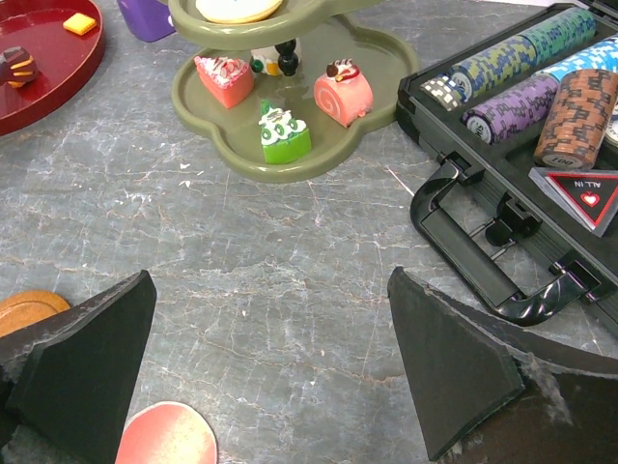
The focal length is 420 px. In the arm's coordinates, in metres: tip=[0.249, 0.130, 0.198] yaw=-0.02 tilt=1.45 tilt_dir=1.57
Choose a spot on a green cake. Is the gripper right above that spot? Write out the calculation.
Green cake: pixel (284, 130)
Going straight down, the gripper lands at: (311, 391)
Gap right in the picture ≈ -0.014 m
Gap up in the picture ≈ 0.228 m
Picture right, in the arm's axes = (cos(yaw), sin(yaw)) = (cos(-0.02), sin(-0.02)) = (1.000, -0.020)
Picture up, in the arm's axes = (-sin(yaw), cos(yaw)) = (0.020, 1.000)
Move = gap right × picture right + gap up × picture up = -0.014 × (1.000, -0.020) + 0.228 × (0.020, 1.000) = (-0.009, 0.228) m
Target = tip + move = (0.249, 0.130) + (-0.009, 0.228) = (0.240, 0.358) m
Distance to move = √((-0.009)² + 0.228²) = 0.228 m
Lined up (within 0.02 m)? 0.228 ≥ 0.02, so no
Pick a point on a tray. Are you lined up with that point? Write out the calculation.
Tray: pixel (383, 55)
Going straight down, the gripper lands at: (311, 391)
Gap right in the picture ≈ 0.099 m
Gap up in the picture ≈ 0.364 m
Picture right, in the arm's axes = (cos(yaw), sin(yaw)) = (cos(-0.02), sin(-0.02)) = (1.000, -0.020)
Picture up, in the arm's axes = (-sin(yaw), cos(yaw)) = (0.020, 1.000)
Move = gap right × picture right + gap up × picture up = 0.099 × (1.000, -0.020) + 0.364 × (0.020, 1.000) = (0.106, 0.362) m
Target = tip + move = (0.249, 0.130) + (0.106, 0.362) = (0.355, 0.492) m
Distance to move = √(0.106² + 0.362²) = 0.377 m
Lined up (within 0.02 m)? 0.377 ≥ 0.02, so no
